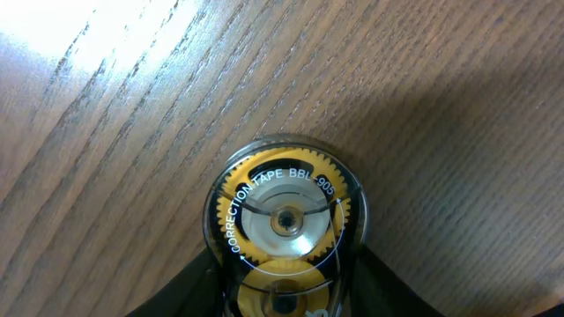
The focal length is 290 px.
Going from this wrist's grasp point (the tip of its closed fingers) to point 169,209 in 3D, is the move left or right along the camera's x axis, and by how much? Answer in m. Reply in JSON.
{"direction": "left", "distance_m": 0.036}

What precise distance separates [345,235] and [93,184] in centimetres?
7.8

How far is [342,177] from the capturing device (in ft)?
0.267

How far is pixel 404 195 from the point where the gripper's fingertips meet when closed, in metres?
0.047

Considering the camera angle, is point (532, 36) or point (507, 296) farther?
point (507, 296)

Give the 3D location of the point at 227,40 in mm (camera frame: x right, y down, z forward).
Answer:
(-16, -34, 81)

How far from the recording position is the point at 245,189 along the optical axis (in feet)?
0.258

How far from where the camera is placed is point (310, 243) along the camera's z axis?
3.16 inches

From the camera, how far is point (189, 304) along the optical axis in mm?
64

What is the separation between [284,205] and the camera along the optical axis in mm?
79

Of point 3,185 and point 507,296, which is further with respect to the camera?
point 507,296

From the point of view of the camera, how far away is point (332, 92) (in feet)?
0.285

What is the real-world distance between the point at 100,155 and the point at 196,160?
2.9 cm

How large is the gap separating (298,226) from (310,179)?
0.014m

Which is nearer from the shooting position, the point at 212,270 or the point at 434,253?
the point at 212,270

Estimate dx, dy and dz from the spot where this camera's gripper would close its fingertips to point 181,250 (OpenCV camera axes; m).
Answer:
(-0.034, -0.003, 0.000)

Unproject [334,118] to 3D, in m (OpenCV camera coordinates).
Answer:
(0.015, -0.013, 0.089)

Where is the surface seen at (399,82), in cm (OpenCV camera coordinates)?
(3.5, -2.4, 8.8)

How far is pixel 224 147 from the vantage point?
88 mm

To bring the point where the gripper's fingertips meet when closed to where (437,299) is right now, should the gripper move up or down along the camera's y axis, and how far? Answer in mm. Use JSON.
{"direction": "down", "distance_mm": 21}

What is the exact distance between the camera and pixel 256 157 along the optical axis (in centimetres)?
7.9

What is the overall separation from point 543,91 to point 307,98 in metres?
0.078

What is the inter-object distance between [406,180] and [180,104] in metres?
0.077

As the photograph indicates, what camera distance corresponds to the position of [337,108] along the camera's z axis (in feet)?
0.289

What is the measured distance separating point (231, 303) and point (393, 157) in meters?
0.067
